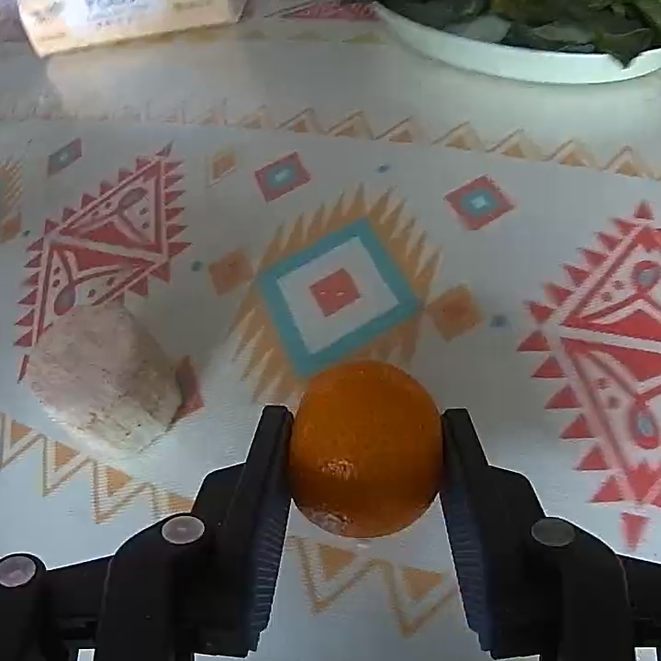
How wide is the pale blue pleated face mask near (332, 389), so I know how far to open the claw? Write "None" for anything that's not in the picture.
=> None
Where in the image can you see the beige rough block? Write "None" for anything that's not in the picture.
=> (106, 377)
Could you tell me the width of the orange near (365, 447)? Write "None" for anything that's not in the picture.
=> 2.9 centimetres
